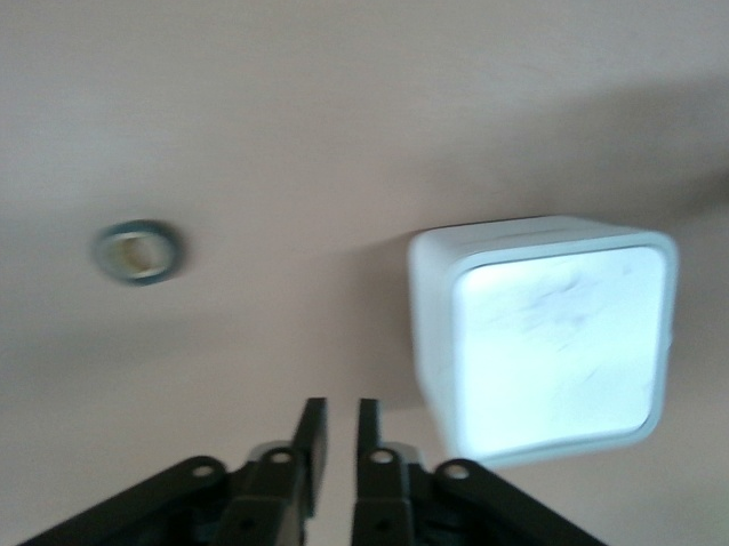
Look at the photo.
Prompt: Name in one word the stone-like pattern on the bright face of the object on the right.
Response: marbled

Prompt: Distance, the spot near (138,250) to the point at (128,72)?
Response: Approximately 127 mm.

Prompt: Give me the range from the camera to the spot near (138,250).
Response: Approximately 341 mm.

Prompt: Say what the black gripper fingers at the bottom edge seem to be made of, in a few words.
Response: black metal or hard plastic

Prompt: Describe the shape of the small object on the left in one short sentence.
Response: It is a round ring.

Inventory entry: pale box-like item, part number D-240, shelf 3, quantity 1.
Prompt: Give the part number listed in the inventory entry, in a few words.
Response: D-240

